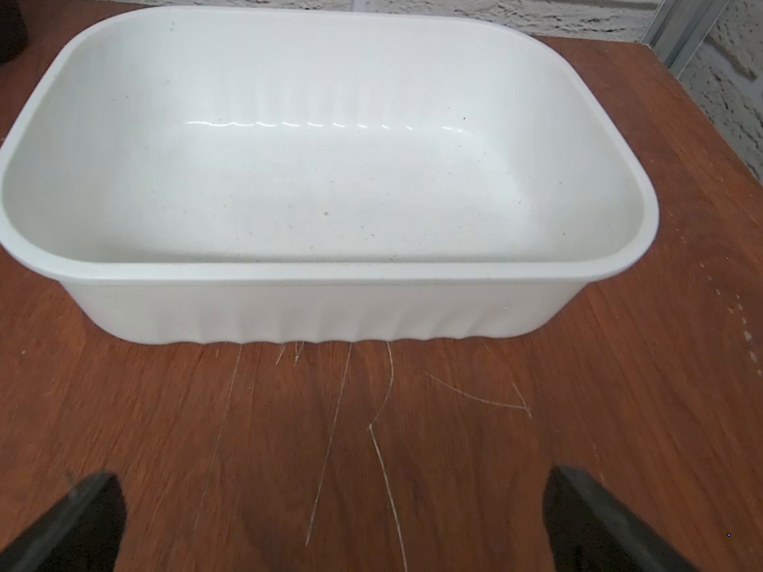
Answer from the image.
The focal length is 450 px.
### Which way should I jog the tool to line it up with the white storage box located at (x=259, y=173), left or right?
left

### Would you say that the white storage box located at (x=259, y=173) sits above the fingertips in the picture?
yes

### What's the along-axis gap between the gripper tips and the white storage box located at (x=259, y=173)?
7.0 in

